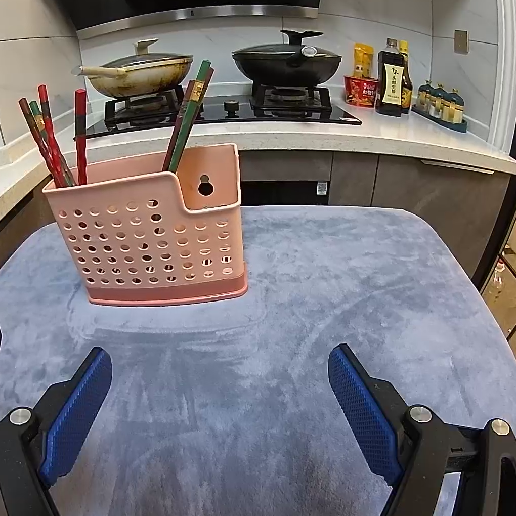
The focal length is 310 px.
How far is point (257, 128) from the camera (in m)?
0.647
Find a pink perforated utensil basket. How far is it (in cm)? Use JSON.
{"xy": [149, 235], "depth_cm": 27.8}
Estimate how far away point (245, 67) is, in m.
0.745
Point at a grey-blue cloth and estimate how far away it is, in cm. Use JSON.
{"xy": [222, 466], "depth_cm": 19.3}
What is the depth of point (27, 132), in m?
0.722
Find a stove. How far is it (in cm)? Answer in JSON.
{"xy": [270, 103], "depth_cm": 81.3}
